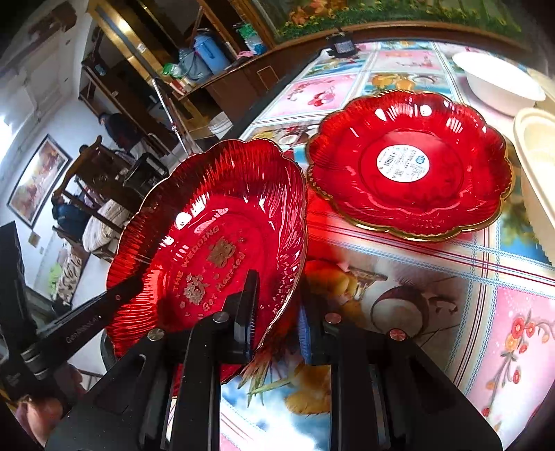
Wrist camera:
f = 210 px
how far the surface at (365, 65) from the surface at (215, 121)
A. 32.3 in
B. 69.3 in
B. 69.3 in
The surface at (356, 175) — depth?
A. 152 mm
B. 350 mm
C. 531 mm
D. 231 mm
A. 152 mm
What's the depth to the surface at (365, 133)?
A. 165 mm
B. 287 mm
A. 165 mm
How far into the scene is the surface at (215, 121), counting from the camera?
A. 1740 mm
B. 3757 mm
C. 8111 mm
A. 1740 mm
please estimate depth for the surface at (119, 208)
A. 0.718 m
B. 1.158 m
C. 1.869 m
B. 1.158 m
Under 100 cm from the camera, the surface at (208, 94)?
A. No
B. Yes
A. No
